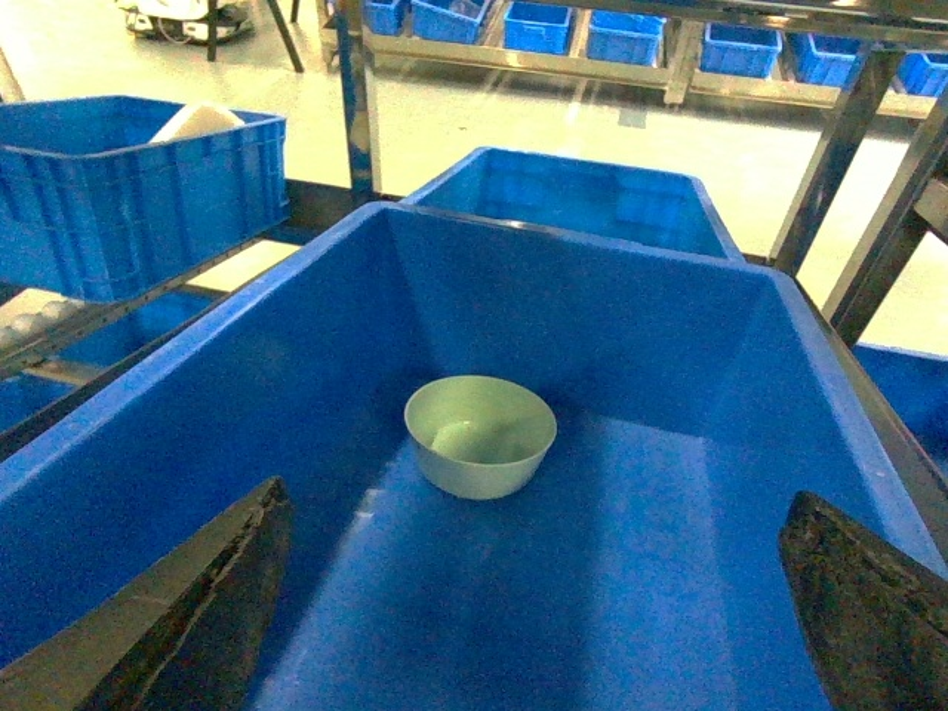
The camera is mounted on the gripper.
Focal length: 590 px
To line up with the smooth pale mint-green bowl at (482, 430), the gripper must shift left.
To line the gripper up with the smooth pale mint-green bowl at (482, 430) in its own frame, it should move 20 mm to the left and 245 mm down.
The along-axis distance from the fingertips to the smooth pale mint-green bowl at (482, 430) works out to 353 mm.
